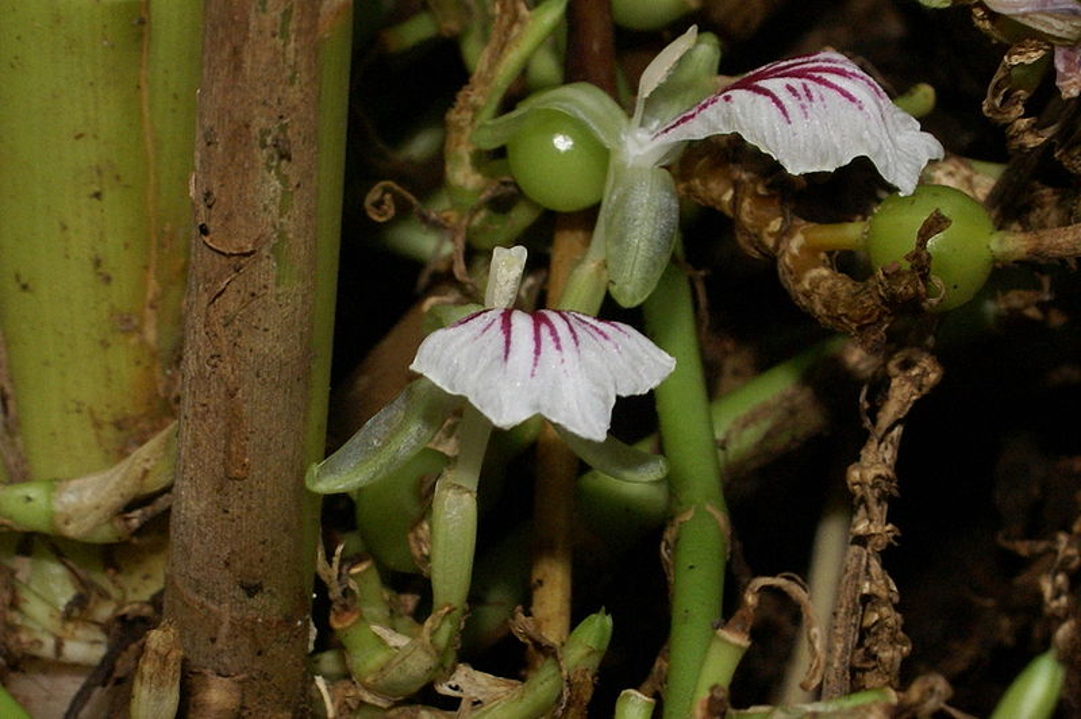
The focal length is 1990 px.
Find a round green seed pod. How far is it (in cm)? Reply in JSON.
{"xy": [943, 248], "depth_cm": 15.7}
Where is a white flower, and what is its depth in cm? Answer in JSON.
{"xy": [803, 120], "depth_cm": 15.1}
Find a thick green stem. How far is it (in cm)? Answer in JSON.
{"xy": [456, 527], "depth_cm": 15.6}
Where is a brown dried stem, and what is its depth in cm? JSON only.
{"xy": [870, 535], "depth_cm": 17.1}
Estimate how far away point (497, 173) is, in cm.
18.2
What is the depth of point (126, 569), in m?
0.185
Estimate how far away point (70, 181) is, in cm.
17.5
